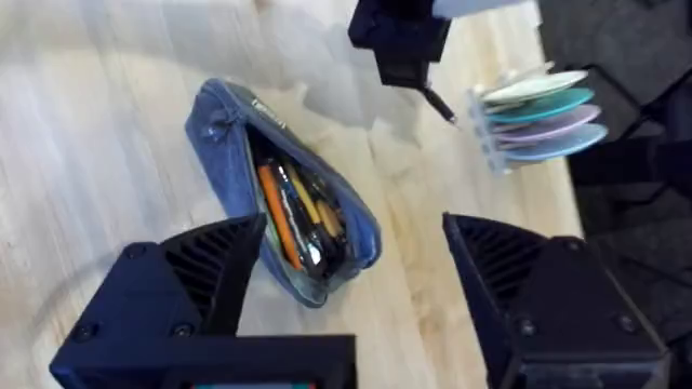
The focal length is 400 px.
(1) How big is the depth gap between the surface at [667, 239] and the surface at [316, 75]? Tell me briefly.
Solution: It's 165.8 cm farther away.
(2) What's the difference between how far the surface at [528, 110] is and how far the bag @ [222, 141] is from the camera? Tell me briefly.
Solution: 11.1 cm behind.
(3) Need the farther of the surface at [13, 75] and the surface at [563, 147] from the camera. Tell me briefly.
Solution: The farther one is the surface at [563, 147].
